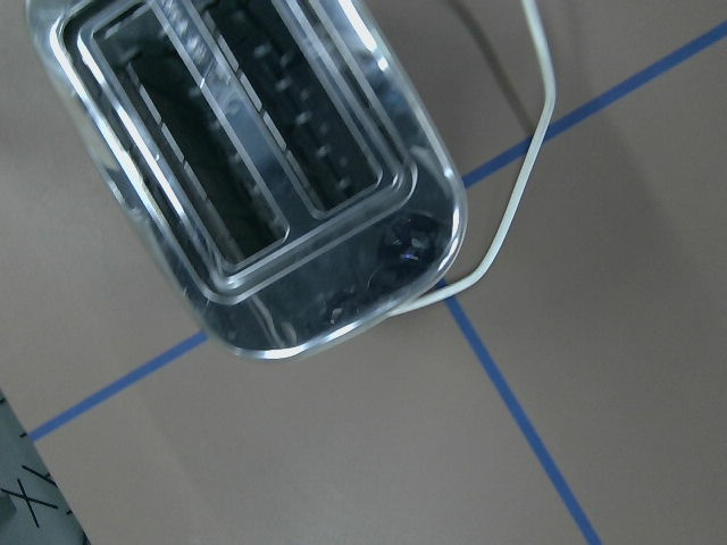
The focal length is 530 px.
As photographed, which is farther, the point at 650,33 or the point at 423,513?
the point at 423,513

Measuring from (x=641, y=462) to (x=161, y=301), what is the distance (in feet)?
1.37

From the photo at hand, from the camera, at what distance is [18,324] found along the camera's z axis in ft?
1.57

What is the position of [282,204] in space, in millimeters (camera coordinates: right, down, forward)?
(-39, -34, 256)

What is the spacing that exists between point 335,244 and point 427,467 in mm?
266

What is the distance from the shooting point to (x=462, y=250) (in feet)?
1.39

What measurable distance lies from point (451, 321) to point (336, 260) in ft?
0.66

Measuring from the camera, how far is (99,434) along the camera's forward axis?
477 millimetres

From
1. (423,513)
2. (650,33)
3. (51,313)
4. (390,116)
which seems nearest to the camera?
(390,116)

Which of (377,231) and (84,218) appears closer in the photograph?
(377,231)

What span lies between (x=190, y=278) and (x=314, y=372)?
0.677 ft

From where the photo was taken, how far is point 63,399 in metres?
0.48

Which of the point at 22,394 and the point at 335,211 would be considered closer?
the point at 335,211

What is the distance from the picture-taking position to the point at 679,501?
16.39 inches

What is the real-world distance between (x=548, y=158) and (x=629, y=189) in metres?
0.07

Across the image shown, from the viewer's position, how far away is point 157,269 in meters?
0.46

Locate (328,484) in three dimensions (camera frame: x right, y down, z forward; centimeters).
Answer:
(-3.0, 18.0, 45.3)

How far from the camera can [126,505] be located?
0.48 m

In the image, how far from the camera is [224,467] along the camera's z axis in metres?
0.46

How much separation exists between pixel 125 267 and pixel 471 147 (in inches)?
12.32

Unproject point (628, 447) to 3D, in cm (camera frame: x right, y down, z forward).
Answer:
(21.1, 13.8, 41.9)

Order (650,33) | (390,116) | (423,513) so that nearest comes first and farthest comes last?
(390,116) → (650,33) → (423,513)

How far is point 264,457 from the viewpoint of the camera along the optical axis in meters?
0.46
